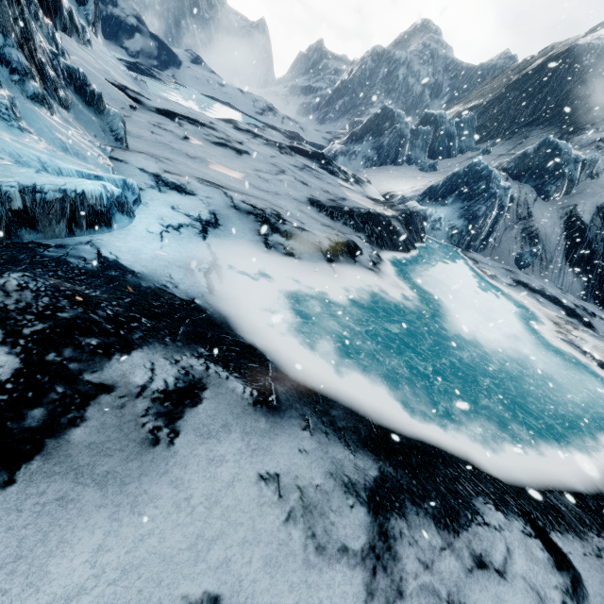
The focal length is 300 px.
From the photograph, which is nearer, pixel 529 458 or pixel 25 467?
pixel 25 467

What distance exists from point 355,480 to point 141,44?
57416 millimetres

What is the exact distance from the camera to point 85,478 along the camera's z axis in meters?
2.20

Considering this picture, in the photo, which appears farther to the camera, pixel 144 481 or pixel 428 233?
pixel 428 233

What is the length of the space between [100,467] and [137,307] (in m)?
1.87

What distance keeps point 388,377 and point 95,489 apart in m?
4.86

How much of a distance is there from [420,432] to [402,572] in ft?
7.75

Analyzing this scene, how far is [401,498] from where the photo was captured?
3174mm

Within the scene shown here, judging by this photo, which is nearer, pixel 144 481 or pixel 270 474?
pixel 144 481

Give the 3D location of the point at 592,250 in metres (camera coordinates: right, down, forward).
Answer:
(23.48, -4.16, 24.44)

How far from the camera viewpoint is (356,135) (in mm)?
33750

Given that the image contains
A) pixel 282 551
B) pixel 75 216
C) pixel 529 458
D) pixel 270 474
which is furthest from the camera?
pixel 529 458

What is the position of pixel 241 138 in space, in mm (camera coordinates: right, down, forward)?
(-3975, -10691, 19719)

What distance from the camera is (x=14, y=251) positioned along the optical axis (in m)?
3.81

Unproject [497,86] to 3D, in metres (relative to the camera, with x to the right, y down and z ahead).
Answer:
(25.98, -28.61, 40.06)

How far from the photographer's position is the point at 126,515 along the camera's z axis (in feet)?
7.11

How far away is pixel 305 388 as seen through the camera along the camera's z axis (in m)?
4.30

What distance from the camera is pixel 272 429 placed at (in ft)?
10.8

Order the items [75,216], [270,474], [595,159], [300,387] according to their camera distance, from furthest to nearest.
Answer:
[595,159]
[75,216]
[300,387]
[270,474]

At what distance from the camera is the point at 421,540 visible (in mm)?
2863

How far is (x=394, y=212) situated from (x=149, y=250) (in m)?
15.3

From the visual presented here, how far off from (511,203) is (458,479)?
2889 cm

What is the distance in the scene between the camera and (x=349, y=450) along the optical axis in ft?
11.5
